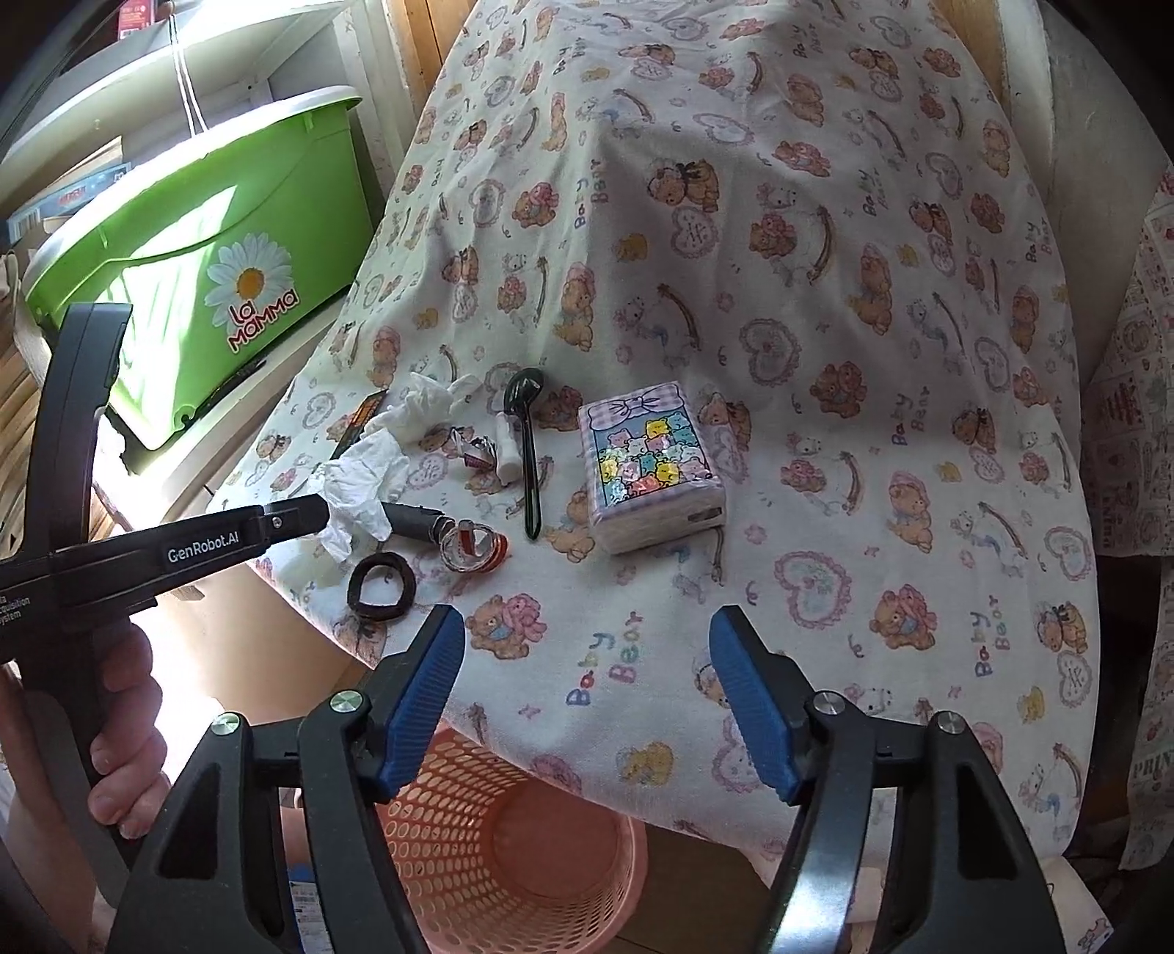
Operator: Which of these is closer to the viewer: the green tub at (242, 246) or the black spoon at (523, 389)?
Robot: the black spoon
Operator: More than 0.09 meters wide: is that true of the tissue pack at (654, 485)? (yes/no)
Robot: no
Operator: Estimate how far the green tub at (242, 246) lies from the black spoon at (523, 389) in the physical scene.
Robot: 0.389 meters
